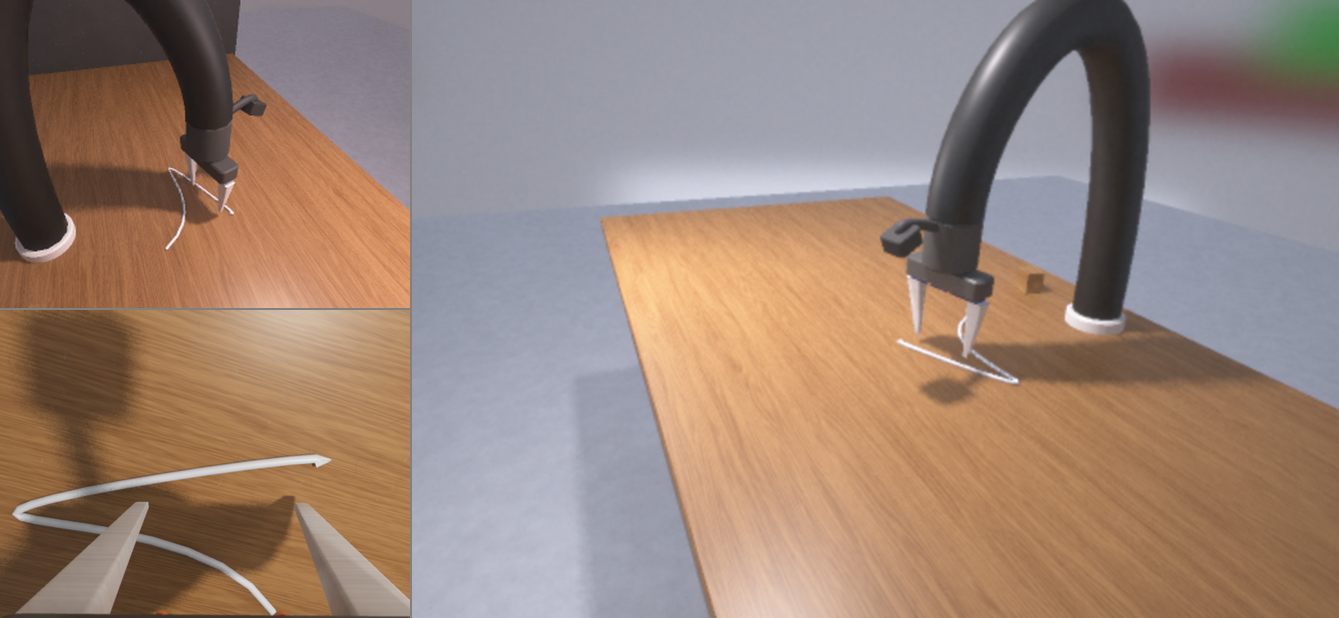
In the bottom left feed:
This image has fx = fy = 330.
pixel (311, 396) depth estimate ... 17 cm
camera-nearest of pixel (7, 612) and pixel (60, 485) ... pixel (60, 485)
pixel (196, 585) camera range ... 22 cm
deeper object, pixel (179, 497) vs pixel (259, 322) ... pixel (179, 497)
viewer distance to pixel (166, 348) ... 16 cm
pixel (179, 497) to pixel (7, 612) straight line ... 15 cm
